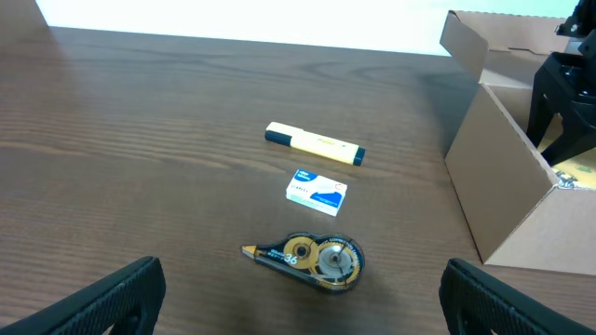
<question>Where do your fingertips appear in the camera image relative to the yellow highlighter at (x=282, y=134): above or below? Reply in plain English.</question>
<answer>In the camera image, the fingertips are below the yellow highlighter at (x=282, y=134).</answer>
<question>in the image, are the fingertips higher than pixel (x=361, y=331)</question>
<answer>Yes.</answer>
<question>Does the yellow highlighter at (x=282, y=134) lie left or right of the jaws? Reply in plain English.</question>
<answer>The yellow highlighter is positioned to the gripper's left.</answer>
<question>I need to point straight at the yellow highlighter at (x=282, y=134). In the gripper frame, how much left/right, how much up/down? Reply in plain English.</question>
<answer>To center the yellow highlighter at (x=282, y=134) on the tool axis, the gripper moves 2.0 cm to the left and 4.7 cm down.</answer>
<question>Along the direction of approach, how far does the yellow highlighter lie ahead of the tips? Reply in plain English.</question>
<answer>Moving straight along its axis, the tool tip reaches the level of the yellow highlighter after 26.1 cm.</answer>
